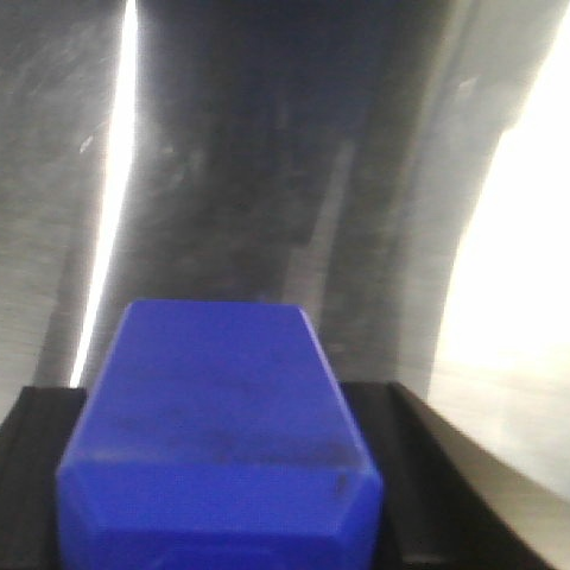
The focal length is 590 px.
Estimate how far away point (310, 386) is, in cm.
10.0
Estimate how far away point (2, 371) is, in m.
0.23
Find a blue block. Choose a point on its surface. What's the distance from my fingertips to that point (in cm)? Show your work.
Where the fingertips would meet: at (213, 411), depth ≈ 12.0 cm
Blue block: at (216, 454), depth ≈ 8.0 cm
Ahead = object depth - fingertip depth = 8.0 - 12.0 = -4.0 cm
Right of the fingertips ≈ 0.0 cm
Down from the fingertips ≈ -0.4 cm
Distance = √(ahead² + right² + down²) = √((-4.0)² + 0.0² + (-0.4)²) = 4.0 cm
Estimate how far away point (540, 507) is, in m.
0.09
